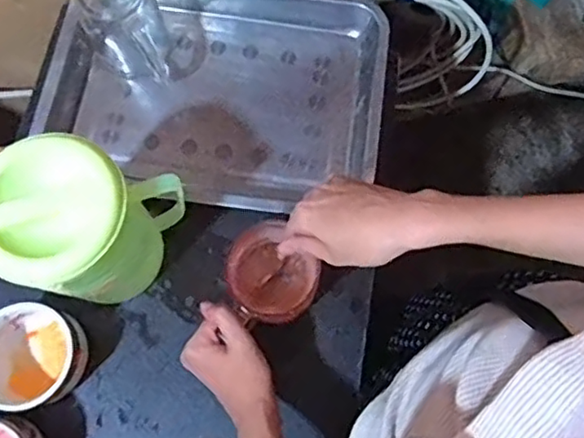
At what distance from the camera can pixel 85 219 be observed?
461 millimetres

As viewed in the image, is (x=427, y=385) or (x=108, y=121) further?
(x=108, y=121)

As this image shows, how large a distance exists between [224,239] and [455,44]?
1.883 ft

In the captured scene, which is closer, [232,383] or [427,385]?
[427,385]

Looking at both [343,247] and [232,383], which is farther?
[232,383]

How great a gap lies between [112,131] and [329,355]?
1.070ft

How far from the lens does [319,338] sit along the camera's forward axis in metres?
0.634

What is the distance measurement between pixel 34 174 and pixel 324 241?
0.214 metres

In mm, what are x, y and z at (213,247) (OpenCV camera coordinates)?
(-79, 26, 650)

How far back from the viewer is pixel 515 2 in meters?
1.262

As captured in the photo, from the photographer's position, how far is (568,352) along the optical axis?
14.45 inches

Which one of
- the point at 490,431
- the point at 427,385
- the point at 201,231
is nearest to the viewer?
the point at 490,431

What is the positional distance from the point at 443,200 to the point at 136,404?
1.189 ft

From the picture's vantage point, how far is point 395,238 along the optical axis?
1.424 ft

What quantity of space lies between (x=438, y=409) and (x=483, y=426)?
51mm

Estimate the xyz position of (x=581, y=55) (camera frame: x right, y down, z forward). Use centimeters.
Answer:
(61.3, -34.5, 128.4)

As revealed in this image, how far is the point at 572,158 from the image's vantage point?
1.468 m

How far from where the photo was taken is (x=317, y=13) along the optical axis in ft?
2.273

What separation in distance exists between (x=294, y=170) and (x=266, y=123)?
0.062m

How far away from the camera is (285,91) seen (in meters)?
0.702

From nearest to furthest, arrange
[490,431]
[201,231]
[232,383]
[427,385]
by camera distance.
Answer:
[490,431] → [427,385] → [232,383] → [201,231]

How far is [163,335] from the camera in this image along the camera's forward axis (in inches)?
25.07

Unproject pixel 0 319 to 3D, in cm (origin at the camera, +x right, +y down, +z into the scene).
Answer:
(-25.6, 8.5, 58.0)
